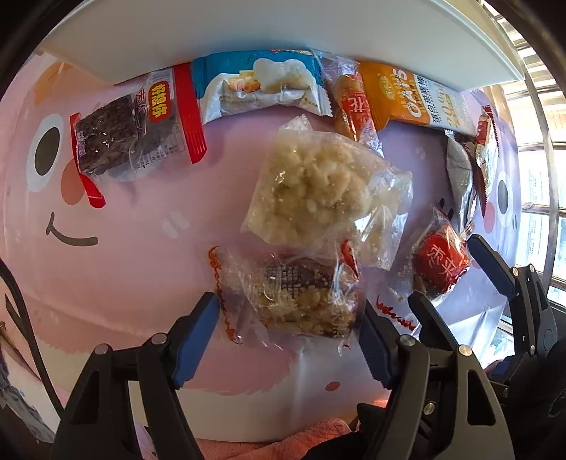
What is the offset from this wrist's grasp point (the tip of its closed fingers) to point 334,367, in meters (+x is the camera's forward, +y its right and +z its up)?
(0.012, 0.040, -0.062)

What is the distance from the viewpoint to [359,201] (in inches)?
3.46

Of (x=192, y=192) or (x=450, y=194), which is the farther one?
(x=450, y=194)

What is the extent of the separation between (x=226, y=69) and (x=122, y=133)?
0.064 m

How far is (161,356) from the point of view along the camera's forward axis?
0.061 m

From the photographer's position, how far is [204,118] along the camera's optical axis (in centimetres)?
9.1

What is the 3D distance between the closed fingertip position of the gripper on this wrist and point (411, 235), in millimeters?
97

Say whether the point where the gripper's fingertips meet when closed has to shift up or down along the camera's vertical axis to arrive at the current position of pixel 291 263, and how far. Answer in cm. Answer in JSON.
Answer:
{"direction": "up", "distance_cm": 2.4}

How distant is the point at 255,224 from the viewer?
0.299ft

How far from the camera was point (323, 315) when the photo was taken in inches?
3.66

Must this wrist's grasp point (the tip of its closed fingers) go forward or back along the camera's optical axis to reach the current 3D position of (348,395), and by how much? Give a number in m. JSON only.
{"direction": "forward", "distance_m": 0.021}

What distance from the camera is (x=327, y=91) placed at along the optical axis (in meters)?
0.098

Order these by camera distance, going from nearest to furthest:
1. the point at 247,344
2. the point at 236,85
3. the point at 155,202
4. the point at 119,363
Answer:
the point at 119,363 → the point at 236,85 → the point at 155,202 → the point at 247,344

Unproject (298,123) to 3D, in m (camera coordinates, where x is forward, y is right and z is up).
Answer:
(0.083, 0.007, 0.049)

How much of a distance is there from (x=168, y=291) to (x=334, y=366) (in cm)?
12.9

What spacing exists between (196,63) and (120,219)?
0.341 ft

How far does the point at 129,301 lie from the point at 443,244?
0.207 metres

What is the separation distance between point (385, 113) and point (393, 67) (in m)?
0.043

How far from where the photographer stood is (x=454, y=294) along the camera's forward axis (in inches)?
5.95

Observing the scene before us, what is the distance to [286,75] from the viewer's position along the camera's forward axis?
0.084 metres

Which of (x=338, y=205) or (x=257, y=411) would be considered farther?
(x=257, y=411)

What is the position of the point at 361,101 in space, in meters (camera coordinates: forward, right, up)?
(0.094, 0.043, 0.074)

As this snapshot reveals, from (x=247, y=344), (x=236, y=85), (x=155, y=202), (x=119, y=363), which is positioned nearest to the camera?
(x=119, y=363)

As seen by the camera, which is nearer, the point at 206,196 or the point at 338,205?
the point at 338,205

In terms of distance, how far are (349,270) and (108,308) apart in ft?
0.518

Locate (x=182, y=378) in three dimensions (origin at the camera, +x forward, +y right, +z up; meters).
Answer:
(0.061, -0.036, -0.050)

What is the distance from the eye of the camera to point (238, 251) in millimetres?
119
